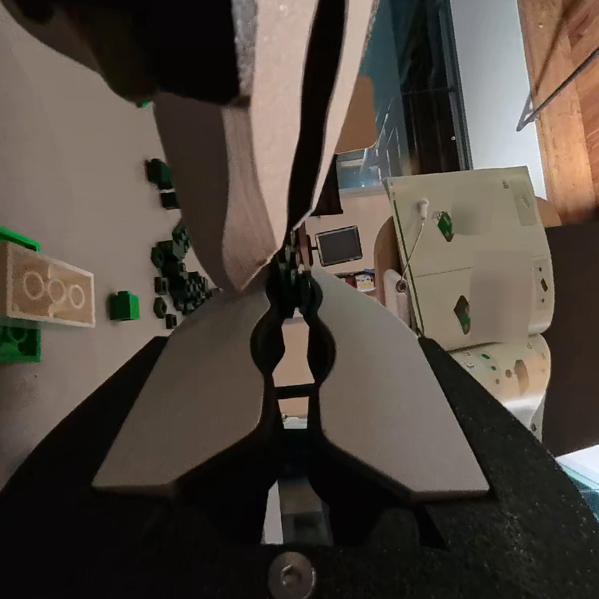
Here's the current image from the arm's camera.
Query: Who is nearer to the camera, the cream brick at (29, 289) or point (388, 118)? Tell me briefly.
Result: Should be the cream brick at (29, 289).
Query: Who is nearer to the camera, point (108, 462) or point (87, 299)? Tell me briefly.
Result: Should be point (108, 462).
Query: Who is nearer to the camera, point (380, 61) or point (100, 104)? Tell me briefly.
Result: Should be point (100, 104).
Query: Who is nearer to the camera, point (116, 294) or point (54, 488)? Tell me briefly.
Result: Should be point (54, 488).
